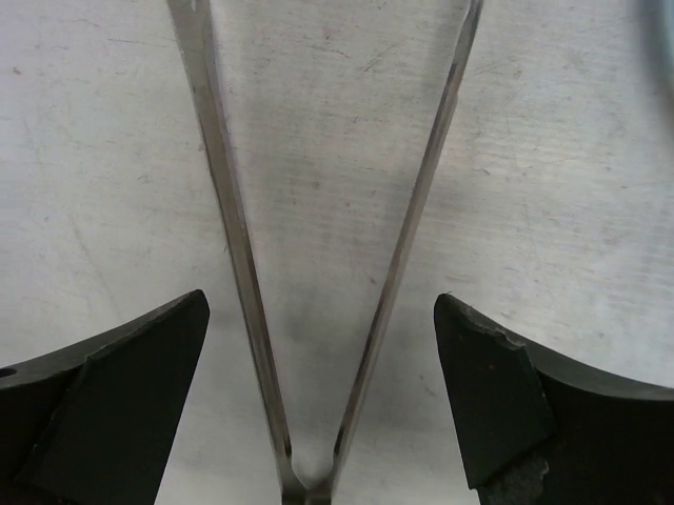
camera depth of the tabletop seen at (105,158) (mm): 189
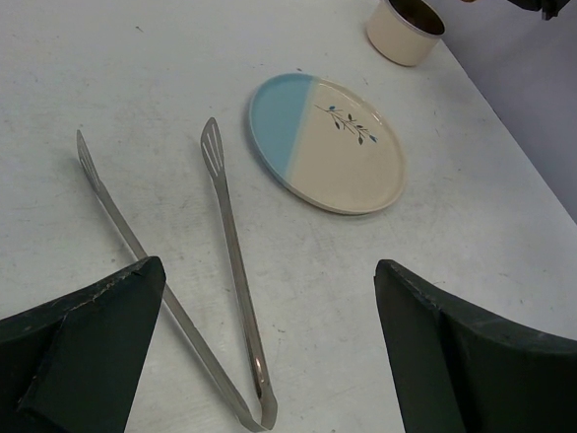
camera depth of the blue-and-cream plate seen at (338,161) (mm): 455
